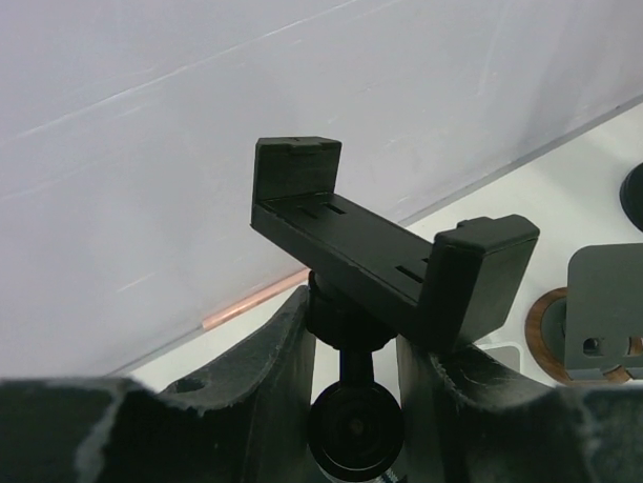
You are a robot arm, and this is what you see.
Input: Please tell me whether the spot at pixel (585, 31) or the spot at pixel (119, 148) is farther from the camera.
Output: The spot at pixel (585, 31).
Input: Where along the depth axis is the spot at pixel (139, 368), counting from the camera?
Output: Around 0.432 meters.
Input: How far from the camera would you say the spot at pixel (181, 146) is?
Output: Around 0.307 meters.
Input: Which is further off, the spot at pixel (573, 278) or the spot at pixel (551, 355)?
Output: The spot at pixel (551, 355).
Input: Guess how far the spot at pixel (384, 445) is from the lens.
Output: Around 0.108 meters.
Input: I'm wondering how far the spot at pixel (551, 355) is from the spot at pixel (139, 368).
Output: Around 0.364 meters.
